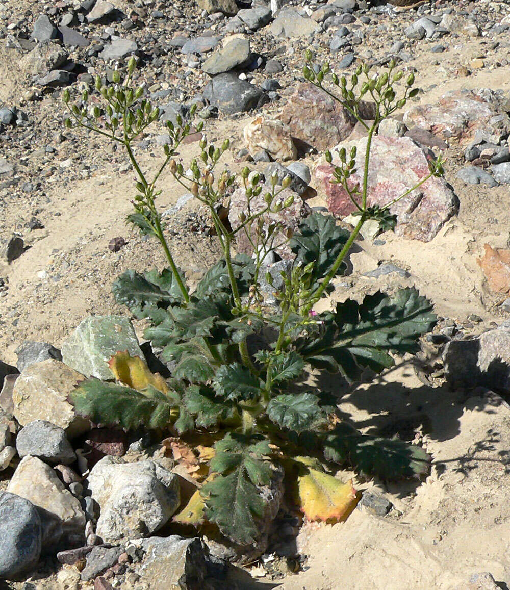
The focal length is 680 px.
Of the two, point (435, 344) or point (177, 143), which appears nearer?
point (177, 143)

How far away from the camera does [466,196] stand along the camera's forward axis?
614 cm

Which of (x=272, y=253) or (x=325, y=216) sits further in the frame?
(x=272, y=253)

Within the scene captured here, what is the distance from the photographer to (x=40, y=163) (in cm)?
771

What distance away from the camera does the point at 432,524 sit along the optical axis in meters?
3.56

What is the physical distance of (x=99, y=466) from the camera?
3975 mm

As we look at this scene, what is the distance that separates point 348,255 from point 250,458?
2.48 meters

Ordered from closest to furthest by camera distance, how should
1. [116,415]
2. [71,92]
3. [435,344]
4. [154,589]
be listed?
[154,589] → [116,415] → [435,344] → [71,92]

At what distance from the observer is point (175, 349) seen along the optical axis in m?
3.99

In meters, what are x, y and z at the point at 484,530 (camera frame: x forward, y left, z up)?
(3.45, -1.16, -1.19)

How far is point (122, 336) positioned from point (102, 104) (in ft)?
15.3

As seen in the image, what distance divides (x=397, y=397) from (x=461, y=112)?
3667 millimetres

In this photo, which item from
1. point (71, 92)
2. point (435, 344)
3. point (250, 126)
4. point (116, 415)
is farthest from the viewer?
point (71, 92)

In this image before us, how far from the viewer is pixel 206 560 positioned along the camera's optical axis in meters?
3.40

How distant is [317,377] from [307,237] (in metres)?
1.02

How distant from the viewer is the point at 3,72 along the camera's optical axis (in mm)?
8625

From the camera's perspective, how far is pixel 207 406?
12.5 ft

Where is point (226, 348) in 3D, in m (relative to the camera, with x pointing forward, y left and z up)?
(4.12, 0.17, -0.32)

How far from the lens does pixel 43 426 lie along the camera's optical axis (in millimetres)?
4070

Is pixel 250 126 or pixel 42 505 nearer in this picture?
pixel 42 505

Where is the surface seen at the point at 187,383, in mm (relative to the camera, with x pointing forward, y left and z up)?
(4473, 442, -577)

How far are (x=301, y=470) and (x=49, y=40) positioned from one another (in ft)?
23.7

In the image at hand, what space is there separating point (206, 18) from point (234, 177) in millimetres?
6961
